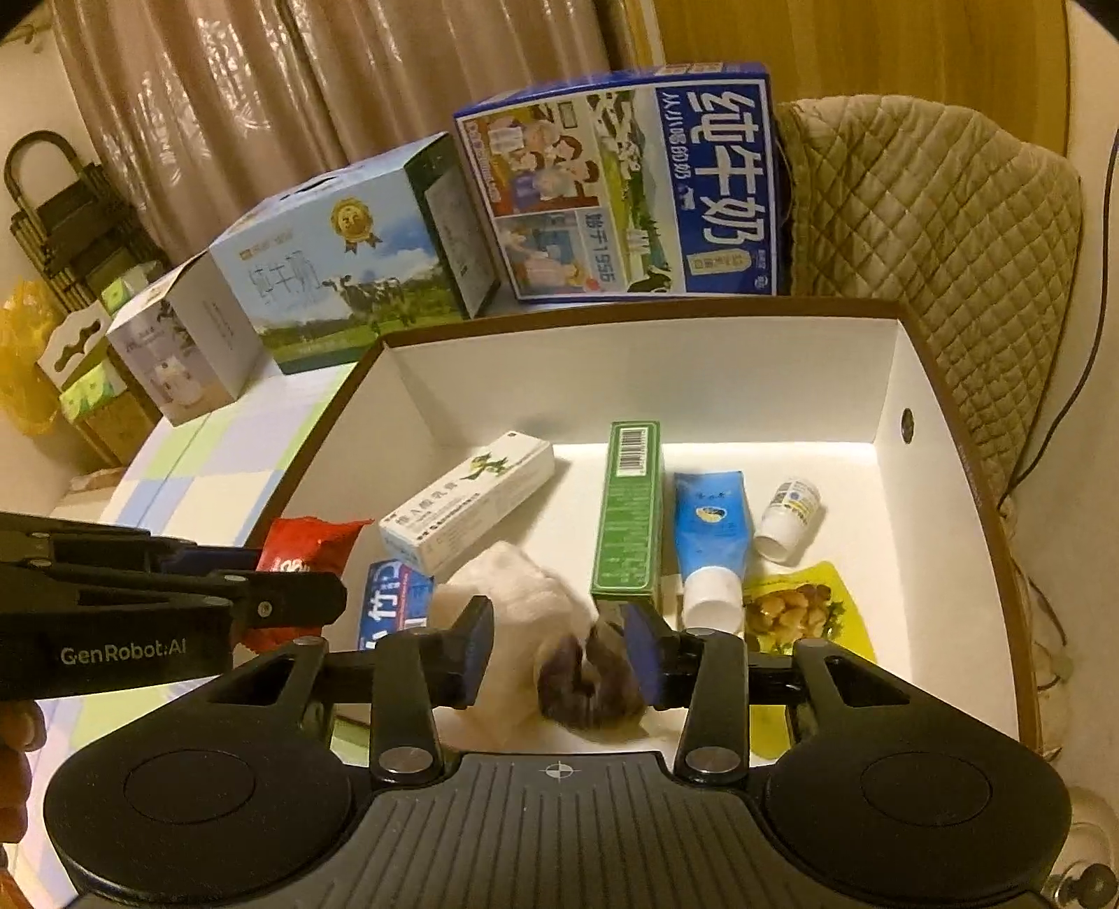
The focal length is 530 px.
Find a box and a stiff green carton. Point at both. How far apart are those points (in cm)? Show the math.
Box: pixel (638, 181), depth ≈ 39.7 cm
Stiff green carton: pixel (627, 554), depth ≈ 25.4 cm
Gap across the image ≈ 29.9 cm
Depth gap = 39.7 - 25.4 = 14.3 cm
Distance = √(gap across the image² + depth gap²) = √(29.9² + 14.3²) = 33.1 cm
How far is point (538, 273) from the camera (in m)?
0.511
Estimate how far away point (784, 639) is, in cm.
24.0
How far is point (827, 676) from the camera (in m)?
0.072
